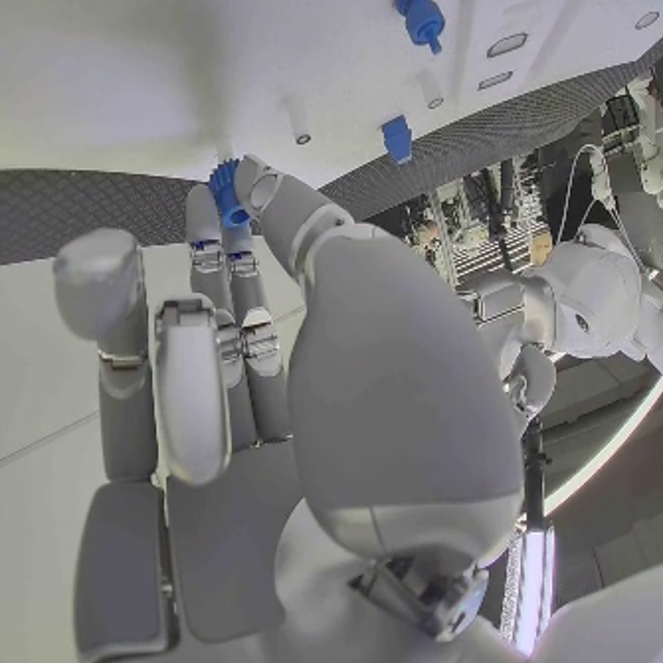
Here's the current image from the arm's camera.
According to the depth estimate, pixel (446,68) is 117 mm from the camera.
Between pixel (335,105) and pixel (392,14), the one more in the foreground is pixel (392,14).
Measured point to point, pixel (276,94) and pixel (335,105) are 43 mm apart.
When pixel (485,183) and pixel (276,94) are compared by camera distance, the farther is pixel (485,183).
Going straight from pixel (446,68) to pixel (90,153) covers 189 mm.
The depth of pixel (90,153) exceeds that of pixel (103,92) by 22 mm.
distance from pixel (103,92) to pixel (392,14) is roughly 111 mm
